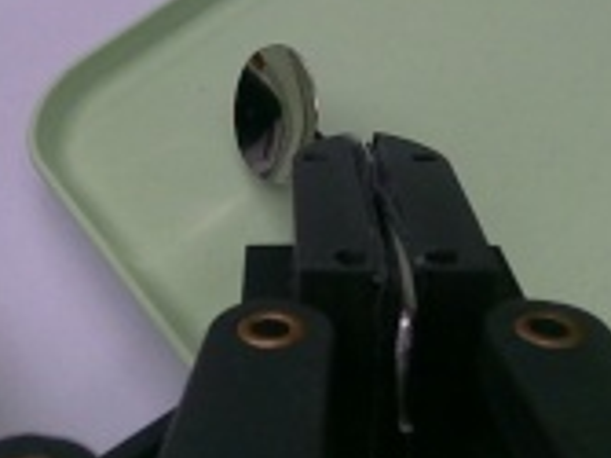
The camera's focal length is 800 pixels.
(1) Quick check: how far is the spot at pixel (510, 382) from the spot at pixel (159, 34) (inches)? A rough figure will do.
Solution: 9
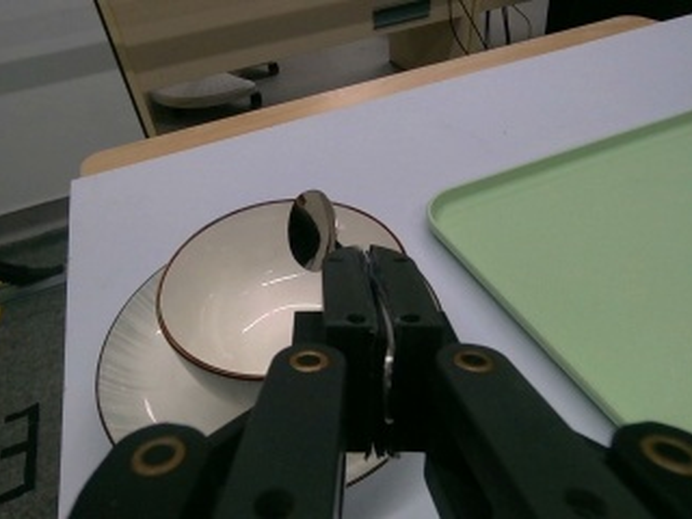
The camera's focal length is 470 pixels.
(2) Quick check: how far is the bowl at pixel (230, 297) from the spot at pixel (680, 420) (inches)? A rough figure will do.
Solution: 9
